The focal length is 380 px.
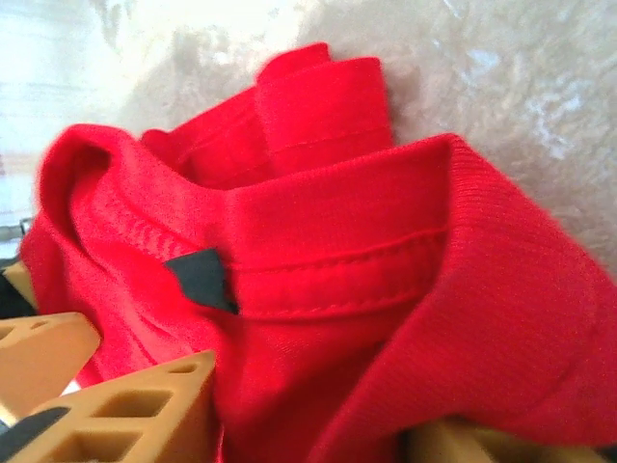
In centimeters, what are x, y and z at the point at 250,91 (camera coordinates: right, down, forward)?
(-1.6, -4.0, 10.9)

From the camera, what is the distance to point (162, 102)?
0.159m

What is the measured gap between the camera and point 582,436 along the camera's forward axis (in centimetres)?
5.5

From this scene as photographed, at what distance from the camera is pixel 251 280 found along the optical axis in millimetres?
77

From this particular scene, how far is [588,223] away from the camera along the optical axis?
6.2 cm

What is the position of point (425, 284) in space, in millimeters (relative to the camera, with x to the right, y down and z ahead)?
(21, 10, 67)

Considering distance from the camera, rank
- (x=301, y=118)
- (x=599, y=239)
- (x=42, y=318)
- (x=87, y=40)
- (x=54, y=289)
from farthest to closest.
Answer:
(x=87, y=40), (x=54, y=289), (x=42, y=318), (x=301, y=118), (x=599, y=239)

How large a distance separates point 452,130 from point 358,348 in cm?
4.6

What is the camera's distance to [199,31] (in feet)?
0.429

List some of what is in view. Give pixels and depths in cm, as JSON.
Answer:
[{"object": "small black tag", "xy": [201, 278], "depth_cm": 8.5}, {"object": "t-shirt", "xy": [367, 222], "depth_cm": 7.0}]

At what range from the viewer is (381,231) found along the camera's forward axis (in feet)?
0.228

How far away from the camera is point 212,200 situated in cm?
8.4

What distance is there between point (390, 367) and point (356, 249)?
0.069ft

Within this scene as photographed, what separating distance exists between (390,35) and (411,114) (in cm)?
1.7

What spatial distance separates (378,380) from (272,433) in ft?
0.089

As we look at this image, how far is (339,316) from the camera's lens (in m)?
0.070

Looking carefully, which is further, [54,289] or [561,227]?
[54,289]

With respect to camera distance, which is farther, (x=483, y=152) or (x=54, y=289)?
(x=54, y=289)
